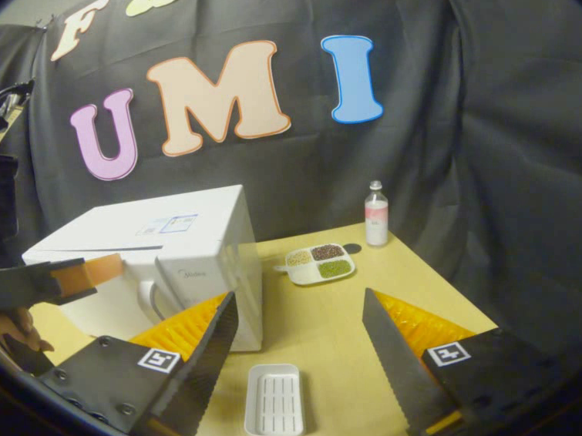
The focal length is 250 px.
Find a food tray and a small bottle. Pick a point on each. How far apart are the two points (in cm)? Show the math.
Food tray: pixel (321, 263), depth ~ 57.5 cm
Small bottle: pixel (375, 203), depth ~ 58.2 cm
Offset in the image plane ~ 20.9 cm
Depth offset = 58.2 - 57.5 = 0.7 cm
Total distance = sqrt(offset in the image plane**2 + depth offset**2) = sqrt(20.9**2 + 0.7**2) = 20.9 cm
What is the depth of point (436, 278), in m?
0.448
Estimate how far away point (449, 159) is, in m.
0.735
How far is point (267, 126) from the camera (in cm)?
62.4
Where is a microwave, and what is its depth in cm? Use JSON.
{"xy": [180, 236], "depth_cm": 29.8}
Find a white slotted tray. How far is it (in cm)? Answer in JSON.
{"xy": [280, 380], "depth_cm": 26.5}
